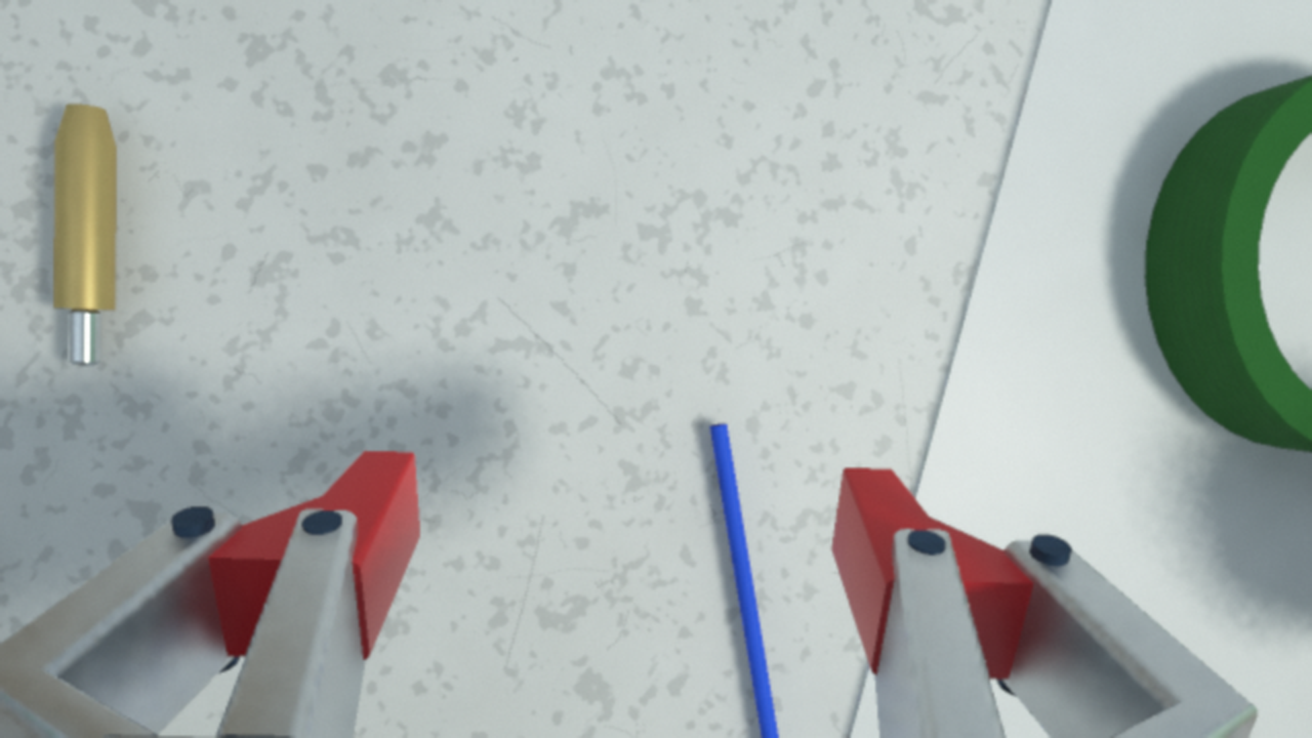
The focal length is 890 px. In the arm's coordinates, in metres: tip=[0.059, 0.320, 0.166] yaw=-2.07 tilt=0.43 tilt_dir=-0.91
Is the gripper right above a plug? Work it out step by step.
Plug: pixel (85, 226)
Going straight down, the gripper lands at: (573, 445)
Offset right in the image ≈ -0.096 m
Offset up in the image ≈ 0.041 m
Image right, in the arm's axes = (cos(yaw), sin(yaw)) = (cos(-2.07), sin(-2.07)) = (-0.479, -0.878)
Image up, in the arm's axes = (-sin(yaw), cos(yaw)) = (0.878, -0.479)
Move = offset right × image right + offset up × image up = -0.096 × (-0.479, -0.878) + 0.041 × (0.878, -0.479) = (0.082, 0.065) m
New position = tip + move = (0.059, 0.320) + (0.082, 0.065) = (0.141, 0.385) m
Distance to move = √(0.082² + 0.065²) = 0.105 m
Lined up (within 0.02 m)? 0.105 ≥ 0.02, so no
